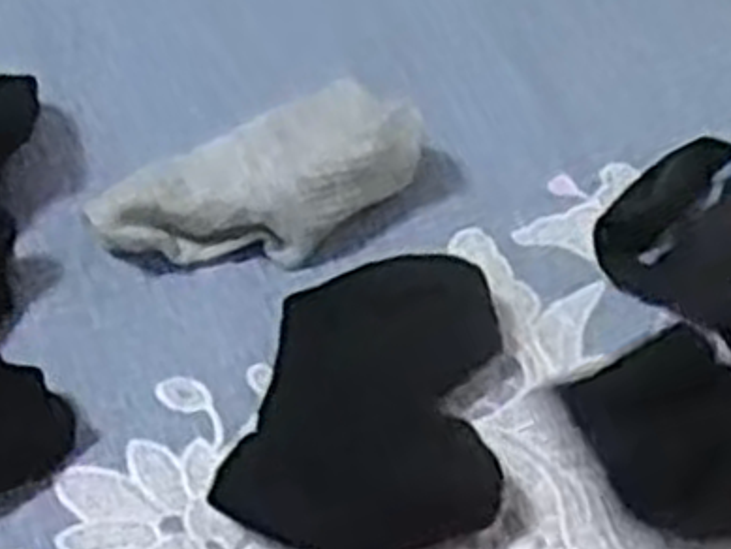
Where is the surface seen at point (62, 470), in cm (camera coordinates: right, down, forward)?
(-10.3, 6.7, 47.2)

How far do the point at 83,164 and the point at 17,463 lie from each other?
14.1 centimetres

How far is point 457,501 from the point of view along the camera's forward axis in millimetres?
459

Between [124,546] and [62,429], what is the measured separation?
5.0 cm

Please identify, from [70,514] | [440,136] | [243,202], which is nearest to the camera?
[70,514]

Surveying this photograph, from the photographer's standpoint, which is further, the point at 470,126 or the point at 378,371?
the point at 470,126

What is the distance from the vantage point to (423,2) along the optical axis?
608 millimetres

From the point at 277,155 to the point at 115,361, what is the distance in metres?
0.097

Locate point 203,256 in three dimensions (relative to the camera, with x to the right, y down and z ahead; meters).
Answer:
(-0.061, -0.007, 0.529)

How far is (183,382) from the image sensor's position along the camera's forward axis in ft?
1.617

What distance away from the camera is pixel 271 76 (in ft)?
1.911

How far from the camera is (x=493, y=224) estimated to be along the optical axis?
53.9 cm

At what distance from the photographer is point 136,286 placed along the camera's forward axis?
52.1cm

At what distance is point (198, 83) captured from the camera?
1.912ft

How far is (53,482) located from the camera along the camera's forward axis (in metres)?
0.471

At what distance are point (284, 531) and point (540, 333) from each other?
0.425ft

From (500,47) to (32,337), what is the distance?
0.233 metres

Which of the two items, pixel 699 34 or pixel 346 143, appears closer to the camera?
pixel 346 143

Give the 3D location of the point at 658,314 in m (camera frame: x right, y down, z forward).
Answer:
(0.107, 0.015, 0.499)

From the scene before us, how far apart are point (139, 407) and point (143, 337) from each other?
30 mm

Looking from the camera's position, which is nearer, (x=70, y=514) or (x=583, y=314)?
(x=70, y=514)

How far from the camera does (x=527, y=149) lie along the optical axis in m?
0.558

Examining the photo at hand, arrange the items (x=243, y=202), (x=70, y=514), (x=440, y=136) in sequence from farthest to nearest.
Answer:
(x=440, y=136) > (x=243, y=202) > (x=70, y=514)
